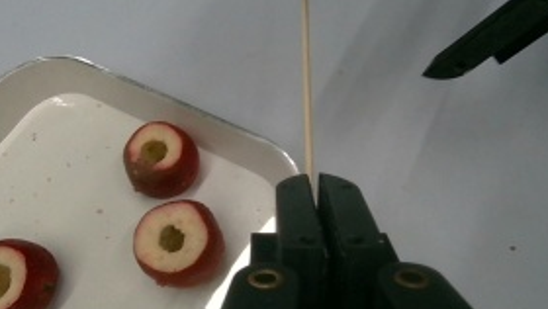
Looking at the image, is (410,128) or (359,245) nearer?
(359,245)

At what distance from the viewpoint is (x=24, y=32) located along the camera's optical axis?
228 millimetres

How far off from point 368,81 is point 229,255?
100mm

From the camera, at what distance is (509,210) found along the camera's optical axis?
6.39 inches

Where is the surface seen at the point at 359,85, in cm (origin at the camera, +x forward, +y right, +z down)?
(19.6, 3.8, -3.1)

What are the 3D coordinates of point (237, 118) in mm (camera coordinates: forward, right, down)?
(192, -16, -16)

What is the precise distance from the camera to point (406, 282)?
0.221ft

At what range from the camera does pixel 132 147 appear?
16.4 cm

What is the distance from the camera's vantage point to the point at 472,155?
0.17 m

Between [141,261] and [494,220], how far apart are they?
0.13 metres

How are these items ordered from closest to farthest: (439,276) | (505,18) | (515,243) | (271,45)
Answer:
(439,276), (505,18), (515,243), (271,45)

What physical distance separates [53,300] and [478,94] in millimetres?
193

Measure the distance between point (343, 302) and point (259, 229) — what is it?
9.2cm

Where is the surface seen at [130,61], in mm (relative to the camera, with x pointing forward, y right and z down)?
(213, -71, -46)

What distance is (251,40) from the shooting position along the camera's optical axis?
0.21m

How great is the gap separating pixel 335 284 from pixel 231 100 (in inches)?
5.25

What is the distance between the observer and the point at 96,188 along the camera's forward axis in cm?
17.6

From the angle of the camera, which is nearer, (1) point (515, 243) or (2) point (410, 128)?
(1) point (515, 243)

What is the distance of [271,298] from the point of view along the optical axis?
0.06 m

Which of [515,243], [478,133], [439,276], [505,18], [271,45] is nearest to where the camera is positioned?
[439,276]

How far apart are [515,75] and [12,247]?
215mm

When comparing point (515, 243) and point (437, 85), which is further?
point (437, 85)

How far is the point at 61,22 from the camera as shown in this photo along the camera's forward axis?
229mm
